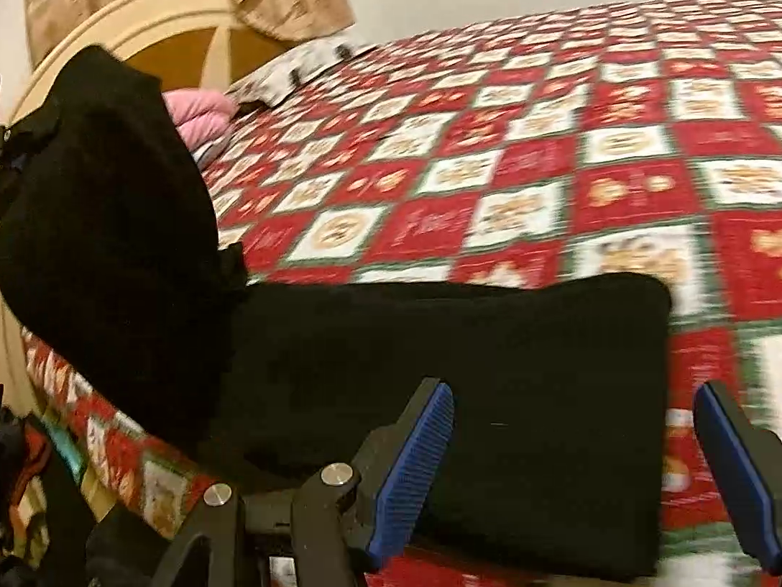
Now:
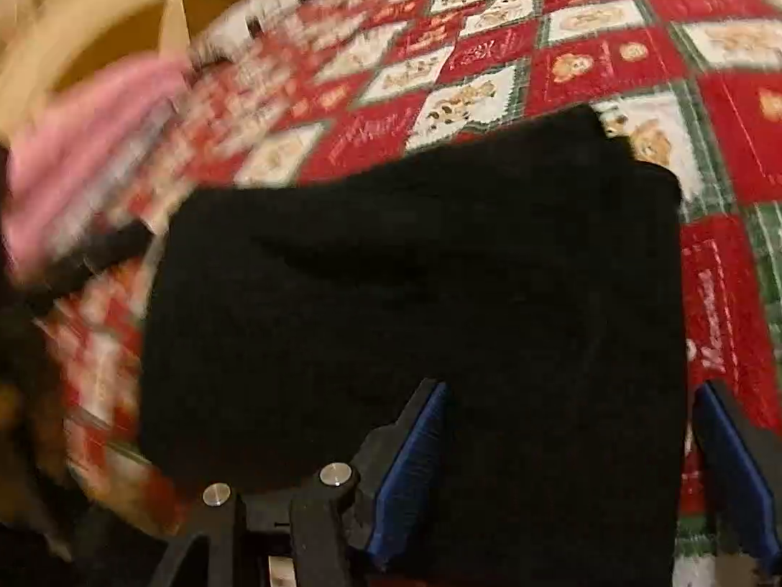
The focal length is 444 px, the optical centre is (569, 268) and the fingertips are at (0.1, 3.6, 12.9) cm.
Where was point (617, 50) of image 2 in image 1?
[645, 181]
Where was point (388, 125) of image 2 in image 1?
[447, 220]
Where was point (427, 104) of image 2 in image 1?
[482, 207]
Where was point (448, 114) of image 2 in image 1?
[502, 220]
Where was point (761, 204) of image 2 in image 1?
[745, 321]
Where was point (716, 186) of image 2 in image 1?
[713, 306]
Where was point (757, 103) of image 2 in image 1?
[753, 239]
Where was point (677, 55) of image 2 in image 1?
[693, 191]
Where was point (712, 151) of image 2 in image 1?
[715, 278]
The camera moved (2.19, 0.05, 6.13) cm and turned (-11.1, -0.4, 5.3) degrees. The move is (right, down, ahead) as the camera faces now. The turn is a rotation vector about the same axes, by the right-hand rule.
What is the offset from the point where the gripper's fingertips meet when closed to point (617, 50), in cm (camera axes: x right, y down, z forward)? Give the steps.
Same point in image 1: (645, 181)
Lens distortion: too large to triangulate
Estimated depth ≈ 25.5 cm
Right of the camera ≈ 3.0 cm
Down from the camera ≈ -13.8 cm
From the fingertips = (right, down, depth) − fingertips = (3.0, -13.8, 25.5) − (0.1, 3.6, 12.9) = (2.9, -17.4, 12.6) cm
Between the fingers? no
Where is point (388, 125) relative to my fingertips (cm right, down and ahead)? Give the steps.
Same point in image 1: (447, 220)
Lens distortion: too large to triangulate
Estimated depth ≈ 28.2 cm
Right of the camera ≈ -12.8 cm
Down from the camera ≈ -10.1 cm
From the fingertips = (right, down, depth) − fingertips = (-12.8, -10.1, 28.2) − (0.1, 3.6, 12.9) = (-12.9, -13.7, 15.3) cm
Between the fingers? no
